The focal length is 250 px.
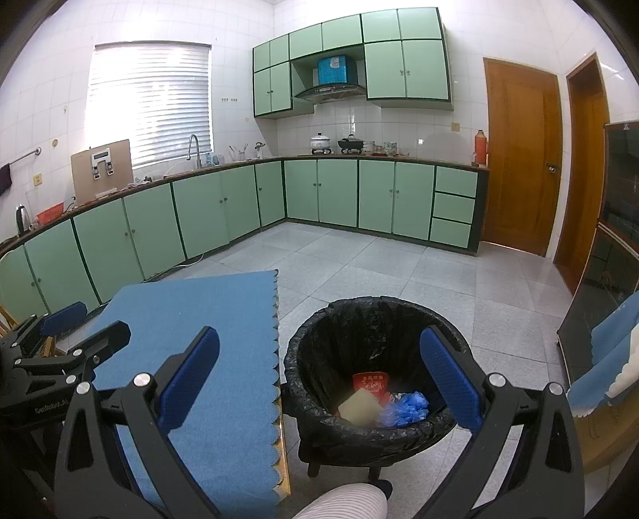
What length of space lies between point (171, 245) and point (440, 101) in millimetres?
2560

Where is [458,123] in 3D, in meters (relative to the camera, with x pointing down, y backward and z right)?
(-1.377, -1.863, 1.368)

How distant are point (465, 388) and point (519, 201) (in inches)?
105.69

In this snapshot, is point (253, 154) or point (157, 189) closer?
point (157, 189)

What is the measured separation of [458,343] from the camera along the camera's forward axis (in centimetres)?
39.1

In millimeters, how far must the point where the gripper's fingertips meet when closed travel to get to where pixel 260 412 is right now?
278

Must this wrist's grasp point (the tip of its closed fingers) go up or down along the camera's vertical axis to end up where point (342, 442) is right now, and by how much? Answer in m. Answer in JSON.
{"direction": "down", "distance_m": 0.208}

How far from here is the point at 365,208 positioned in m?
2.281

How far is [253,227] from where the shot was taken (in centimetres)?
244.4

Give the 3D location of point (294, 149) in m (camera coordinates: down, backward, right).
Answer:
(-1.479, -2.993, -0.350)

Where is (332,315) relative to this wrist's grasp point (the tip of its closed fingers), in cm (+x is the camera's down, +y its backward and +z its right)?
(7.6, -37.2, 2.2)

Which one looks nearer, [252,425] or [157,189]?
[252,425]

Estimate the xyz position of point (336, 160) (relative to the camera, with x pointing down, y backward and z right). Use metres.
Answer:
(-0.980, -2.235, 0.150)

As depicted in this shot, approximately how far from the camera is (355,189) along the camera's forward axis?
225.5 cm

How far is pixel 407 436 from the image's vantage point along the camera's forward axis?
0.244 meters

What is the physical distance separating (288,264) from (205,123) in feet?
6.051

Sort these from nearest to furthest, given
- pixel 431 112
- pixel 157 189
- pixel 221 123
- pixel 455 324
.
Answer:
pixel 455 324, pixel 157 189, pixel 431 112, pixel 221 123

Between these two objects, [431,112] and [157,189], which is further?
[431,112]

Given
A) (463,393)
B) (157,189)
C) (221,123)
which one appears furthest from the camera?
(221,123)

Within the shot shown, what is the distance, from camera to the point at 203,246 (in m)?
1.985

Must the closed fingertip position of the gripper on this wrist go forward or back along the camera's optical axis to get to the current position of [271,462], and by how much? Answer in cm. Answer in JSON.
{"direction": "forward", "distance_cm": 10.8}

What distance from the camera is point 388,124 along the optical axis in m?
2.259

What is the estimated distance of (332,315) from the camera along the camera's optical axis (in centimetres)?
50.2

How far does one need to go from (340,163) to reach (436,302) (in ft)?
5.160

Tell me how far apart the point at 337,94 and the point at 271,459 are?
111.44 inches

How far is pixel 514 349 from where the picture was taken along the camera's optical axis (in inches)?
35.35

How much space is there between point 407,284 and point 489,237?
1.385 metres
